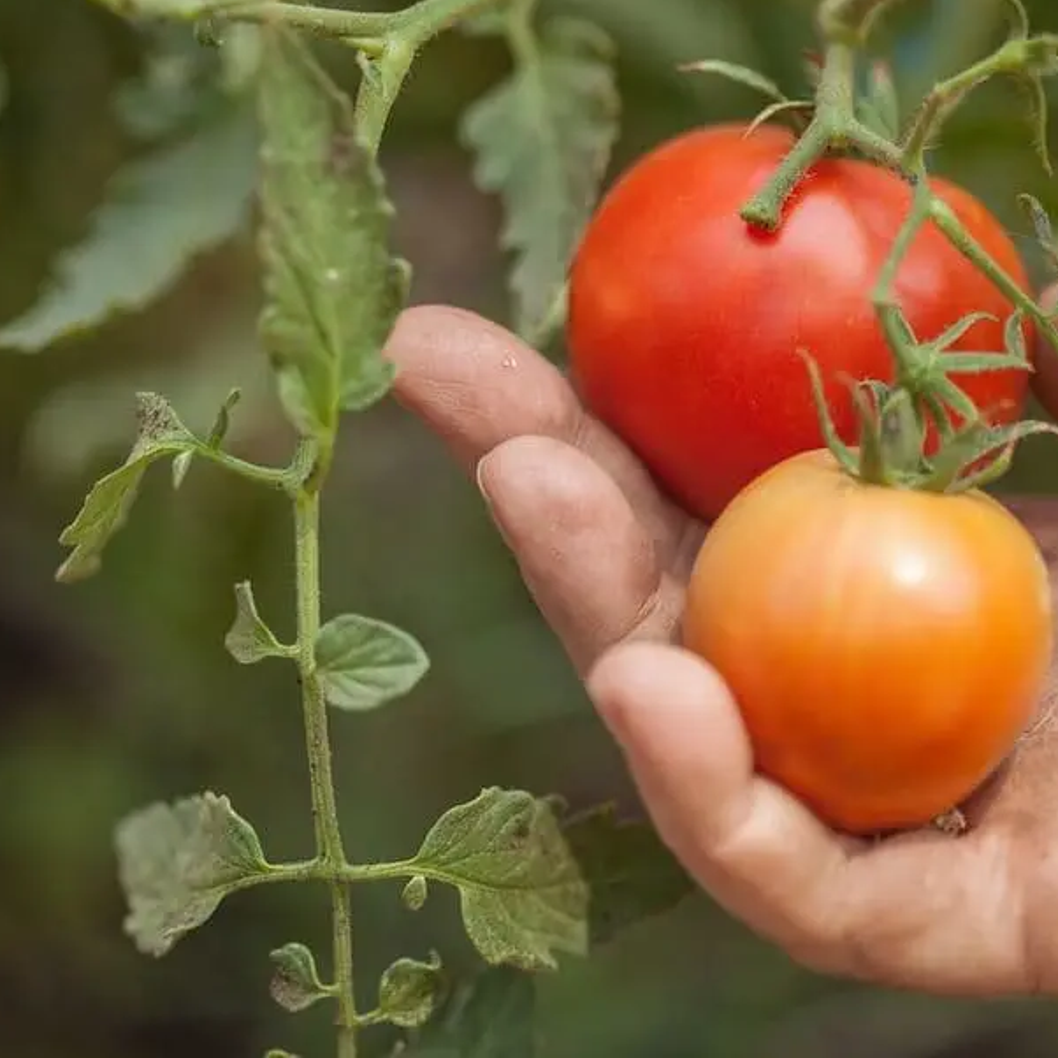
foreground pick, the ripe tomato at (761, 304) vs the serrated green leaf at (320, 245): serrated green leaf
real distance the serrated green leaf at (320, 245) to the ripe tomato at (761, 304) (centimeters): 8.8
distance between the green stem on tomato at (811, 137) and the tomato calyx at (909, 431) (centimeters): 5.4
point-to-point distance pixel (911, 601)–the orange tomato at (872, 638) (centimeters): 0.8
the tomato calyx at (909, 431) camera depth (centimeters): 38.9
